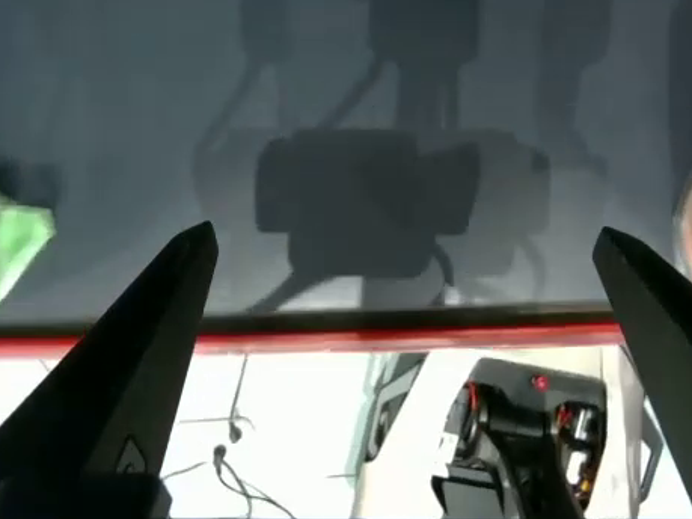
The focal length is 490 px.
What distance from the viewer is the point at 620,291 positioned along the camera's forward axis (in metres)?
0.116

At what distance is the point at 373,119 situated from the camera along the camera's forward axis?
0.627 feet

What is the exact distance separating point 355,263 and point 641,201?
11.6cm

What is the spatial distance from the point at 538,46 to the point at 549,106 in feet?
0.074

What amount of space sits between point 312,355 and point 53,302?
106 millimetres

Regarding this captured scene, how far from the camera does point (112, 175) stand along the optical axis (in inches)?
7.79

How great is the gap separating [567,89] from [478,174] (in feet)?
0.151

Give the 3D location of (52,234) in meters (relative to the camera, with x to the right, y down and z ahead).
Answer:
(-0.115, -0.010, 0.202)

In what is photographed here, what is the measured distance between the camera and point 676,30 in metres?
0.181

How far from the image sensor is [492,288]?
198mm

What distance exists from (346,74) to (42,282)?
0.145m

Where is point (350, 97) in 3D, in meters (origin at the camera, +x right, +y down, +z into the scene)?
(0.002, -0.062, 0.190)

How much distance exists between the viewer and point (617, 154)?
0.621 feet

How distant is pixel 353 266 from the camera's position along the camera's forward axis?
199 mm

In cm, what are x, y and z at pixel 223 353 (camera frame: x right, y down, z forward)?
(-4.9, 3.9, 20.6)

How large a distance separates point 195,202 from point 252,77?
53mm

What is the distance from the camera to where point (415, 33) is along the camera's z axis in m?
0.186

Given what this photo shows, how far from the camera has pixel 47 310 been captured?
206mm
